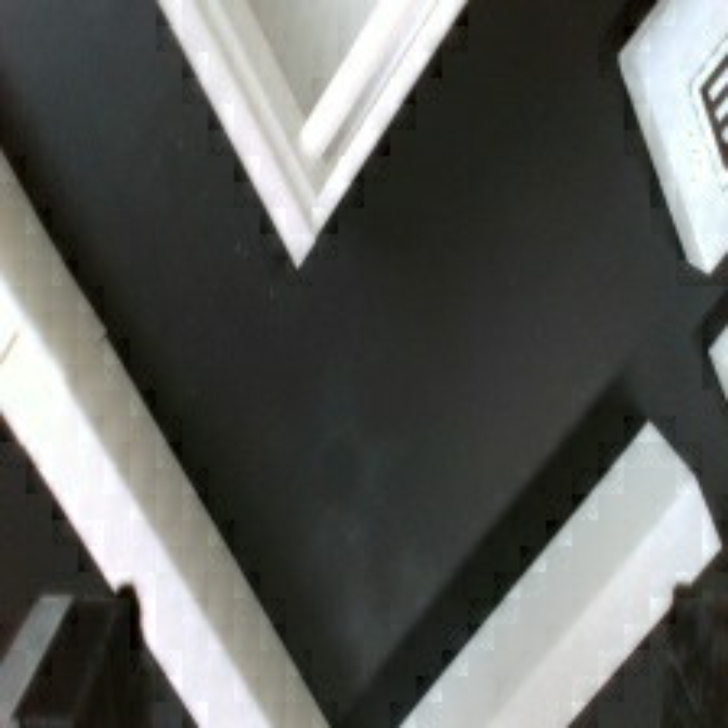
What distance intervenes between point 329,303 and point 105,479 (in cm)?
8.4

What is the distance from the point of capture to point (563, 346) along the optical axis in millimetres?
200

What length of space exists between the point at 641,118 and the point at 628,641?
0.106 m

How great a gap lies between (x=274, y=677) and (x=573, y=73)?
0.170 m

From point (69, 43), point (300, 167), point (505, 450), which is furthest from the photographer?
point (505, 450)

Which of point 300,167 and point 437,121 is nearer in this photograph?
point 300,167

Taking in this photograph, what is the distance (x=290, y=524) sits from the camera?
209mm

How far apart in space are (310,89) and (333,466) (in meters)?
0.082

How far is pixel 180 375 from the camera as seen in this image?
197 mm

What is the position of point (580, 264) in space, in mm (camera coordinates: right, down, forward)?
(80, -20, 195)

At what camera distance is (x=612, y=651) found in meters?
0.188

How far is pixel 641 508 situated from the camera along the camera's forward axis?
18.9 cm

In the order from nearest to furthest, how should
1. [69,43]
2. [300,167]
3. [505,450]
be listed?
[300,167] < [69,43] < [505,450]

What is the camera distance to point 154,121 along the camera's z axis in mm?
181

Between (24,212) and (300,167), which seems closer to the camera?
(300,167)

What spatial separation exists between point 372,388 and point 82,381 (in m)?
0.101

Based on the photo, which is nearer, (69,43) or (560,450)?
(69,43)

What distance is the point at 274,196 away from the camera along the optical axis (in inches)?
5.00

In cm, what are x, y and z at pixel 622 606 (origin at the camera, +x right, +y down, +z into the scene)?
(9.1, 5.0, 18.5)

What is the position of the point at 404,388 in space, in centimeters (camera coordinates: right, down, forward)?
(1.4, 0.7, 20.1)

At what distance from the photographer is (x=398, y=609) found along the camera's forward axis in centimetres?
21.7

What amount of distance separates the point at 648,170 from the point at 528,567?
0.098 metres

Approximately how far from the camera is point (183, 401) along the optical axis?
19.9 centimetres
